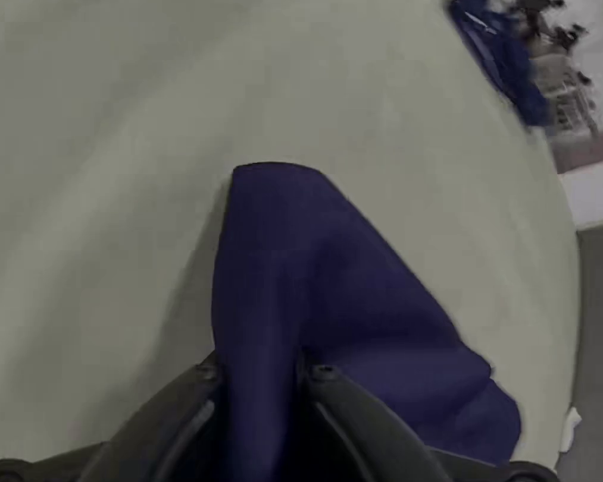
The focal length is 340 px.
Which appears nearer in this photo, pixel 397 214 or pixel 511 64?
pixel 397 214

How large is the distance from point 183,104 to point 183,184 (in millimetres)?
44

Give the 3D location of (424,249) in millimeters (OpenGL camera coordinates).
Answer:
(101, -8, -267)

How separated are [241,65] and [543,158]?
910mm

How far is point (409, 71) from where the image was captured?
1.029 ft

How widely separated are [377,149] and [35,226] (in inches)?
8.89

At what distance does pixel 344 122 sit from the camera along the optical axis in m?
0.230

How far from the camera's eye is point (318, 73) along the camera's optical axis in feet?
0.735

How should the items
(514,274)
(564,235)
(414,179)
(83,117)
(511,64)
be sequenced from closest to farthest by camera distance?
(83,117), (414,179), (514,274), (511,64), (564,235)

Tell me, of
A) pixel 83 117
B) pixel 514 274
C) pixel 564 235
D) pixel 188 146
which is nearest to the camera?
pixel 83 117

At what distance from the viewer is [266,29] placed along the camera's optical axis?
0.200 m

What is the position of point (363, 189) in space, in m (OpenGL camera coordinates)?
(0.043, 0.035, -0.230)

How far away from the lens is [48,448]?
0.093m

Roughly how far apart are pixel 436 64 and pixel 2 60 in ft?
1.421

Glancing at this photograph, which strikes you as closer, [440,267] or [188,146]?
[188,146]

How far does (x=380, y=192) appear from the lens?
0.792 feet

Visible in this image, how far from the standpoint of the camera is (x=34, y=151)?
0.349 ft

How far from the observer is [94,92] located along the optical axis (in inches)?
4.93

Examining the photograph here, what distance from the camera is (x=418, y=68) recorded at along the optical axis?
1.083 feet

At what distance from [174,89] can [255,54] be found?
0.217 ft

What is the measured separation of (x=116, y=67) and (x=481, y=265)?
1.215 ft

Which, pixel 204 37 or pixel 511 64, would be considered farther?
pixel 511 64

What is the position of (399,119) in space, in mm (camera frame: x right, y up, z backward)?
(88, 105, -278)
